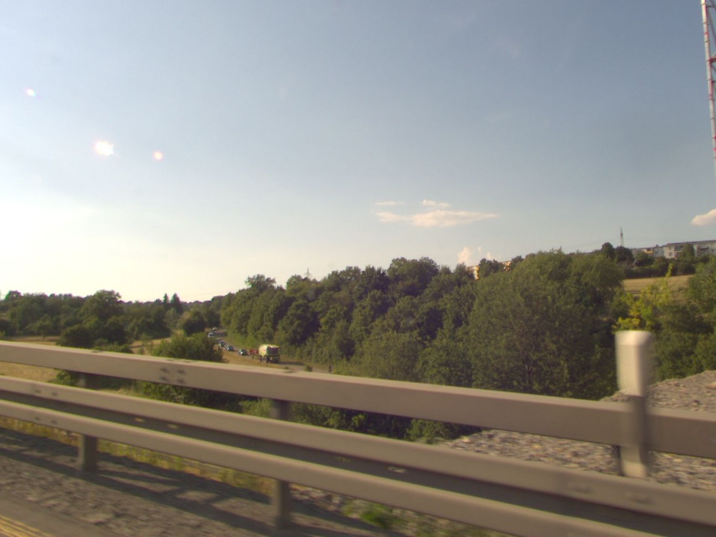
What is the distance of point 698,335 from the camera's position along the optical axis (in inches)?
2852

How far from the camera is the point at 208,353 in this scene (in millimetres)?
66006

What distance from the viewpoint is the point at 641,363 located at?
2971 inches

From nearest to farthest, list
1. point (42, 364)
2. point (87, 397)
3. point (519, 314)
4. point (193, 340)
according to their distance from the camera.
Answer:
point (42, 364) → point (519, 314) → point (193, 340) → point (87, 397)

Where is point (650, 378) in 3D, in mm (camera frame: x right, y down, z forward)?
(38376, 13866, 74144)

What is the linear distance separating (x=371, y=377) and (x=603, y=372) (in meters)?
18.8

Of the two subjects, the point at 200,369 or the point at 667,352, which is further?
the point at 667,352

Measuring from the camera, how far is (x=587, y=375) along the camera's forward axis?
1121 inches

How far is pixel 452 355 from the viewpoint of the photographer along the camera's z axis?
3320 cm

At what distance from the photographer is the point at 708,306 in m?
74.7

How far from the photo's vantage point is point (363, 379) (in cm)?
4470

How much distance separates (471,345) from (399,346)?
7902 mm

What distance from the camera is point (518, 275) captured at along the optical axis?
3486cm

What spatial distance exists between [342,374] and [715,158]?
109 feet

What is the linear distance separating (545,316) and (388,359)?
52.3ft

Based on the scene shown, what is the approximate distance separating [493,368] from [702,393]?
17122 millimetres

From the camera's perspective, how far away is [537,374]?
3051cm

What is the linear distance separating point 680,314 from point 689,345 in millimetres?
5086

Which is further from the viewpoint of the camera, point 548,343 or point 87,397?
point 87,397

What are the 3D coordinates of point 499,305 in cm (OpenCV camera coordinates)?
(796, 199, 3199)

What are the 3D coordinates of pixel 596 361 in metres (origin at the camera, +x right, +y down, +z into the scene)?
(12.05, 4.54, 28.69)

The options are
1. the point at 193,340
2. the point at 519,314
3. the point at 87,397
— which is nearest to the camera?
the point at 519,314

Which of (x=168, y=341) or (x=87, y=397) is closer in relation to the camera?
(x=168, y=341)
